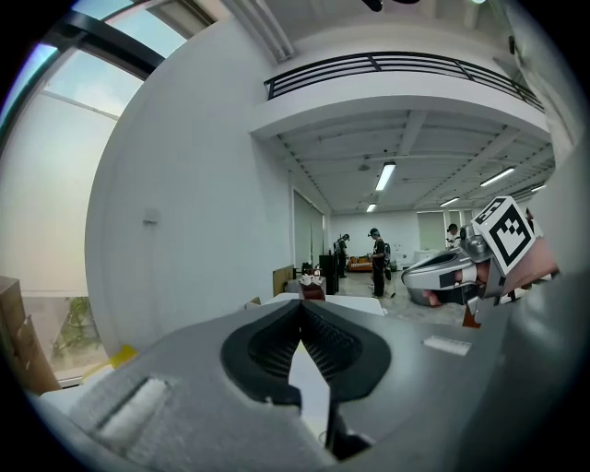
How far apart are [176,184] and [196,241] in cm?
41.3

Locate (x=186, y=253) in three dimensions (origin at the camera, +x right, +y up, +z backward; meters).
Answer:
(-0.740, -0.134, -0.795)

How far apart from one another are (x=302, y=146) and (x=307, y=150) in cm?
14.4

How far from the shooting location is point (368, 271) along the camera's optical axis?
500.7cm

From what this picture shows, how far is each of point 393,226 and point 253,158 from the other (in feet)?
17.571

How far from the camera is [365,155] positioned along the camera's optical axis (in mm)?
2172

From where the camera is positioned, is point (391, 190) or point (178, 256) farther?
point (391, 190)

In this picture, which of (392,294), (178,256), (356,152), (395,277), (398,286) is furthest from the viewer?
(395,277)

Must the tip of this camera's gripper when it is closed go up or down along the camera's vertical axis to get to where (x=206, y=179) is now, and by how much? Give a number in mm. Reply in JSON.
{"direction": "up", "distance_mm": 478}

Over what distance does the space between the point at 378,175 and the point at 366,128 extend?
5.291 ft

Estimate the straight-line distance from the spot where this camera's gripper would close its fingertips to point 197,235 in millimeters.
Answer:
1056

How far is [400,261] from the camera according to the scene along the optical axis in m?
4.583

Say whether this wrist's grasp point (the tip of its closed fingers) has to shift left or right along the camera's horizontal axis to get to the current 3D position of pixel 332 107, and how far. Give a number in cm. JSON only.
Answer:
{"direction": "right", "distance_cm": 34.7}

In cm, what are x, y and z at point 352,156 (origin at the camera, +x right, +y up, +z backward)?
(102.5, 140.0, -223.4)

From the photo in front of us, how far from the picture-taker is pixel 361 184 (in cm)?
340.8

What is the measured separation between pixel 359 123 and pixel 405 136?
72.9 cm

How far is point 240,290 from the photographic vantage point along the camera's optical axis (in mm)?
1229

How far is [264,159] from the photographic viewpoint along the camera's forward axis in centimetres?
169.4

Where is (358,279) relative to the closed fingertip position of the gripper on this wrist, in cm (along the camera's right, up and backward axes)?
(208.3, -151.8, -422.0)

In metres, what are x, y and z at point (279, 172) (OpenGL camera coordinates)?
(-0.259, 0.964, -2.100)

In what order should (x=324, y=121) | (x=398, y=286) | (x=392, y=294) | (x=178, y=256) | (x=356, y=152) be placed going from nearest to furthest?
(x=178, y=256) → (x=324, y=121) → (x=356, y=152) → (x=392, y=294) → (x=398, y=286)

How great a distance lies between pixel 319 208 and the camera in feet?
14.818

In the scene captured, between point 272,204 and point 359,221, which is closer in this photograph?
point 272,204

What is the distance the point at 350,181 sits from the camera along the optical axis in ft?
10.610

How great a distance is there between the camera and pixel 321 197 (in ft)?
14.453

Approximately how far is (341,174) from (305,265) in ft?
7.576

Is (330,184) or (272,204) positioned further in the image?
(330,184)
